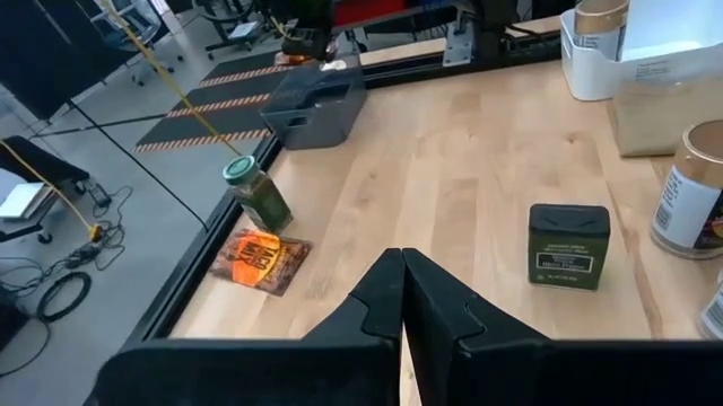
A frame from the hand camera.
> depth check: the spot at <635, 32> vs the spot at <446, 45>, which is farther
the spot at <446, 45>
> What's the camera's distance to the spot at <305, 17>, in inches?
approximately 21.1 inches
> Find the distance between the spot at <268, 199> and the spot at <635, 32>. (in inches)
approximately 23.4 inches
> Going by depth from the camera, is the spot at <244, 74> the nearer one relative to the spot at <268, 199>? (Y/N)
N
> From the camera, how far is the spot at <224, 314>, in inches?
approximately 17.2 inches
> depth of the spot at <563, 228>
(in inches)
approximately 11.4 inches
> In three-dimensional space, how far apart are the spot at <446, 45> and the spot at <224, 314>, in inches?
approximately 24.4 inches
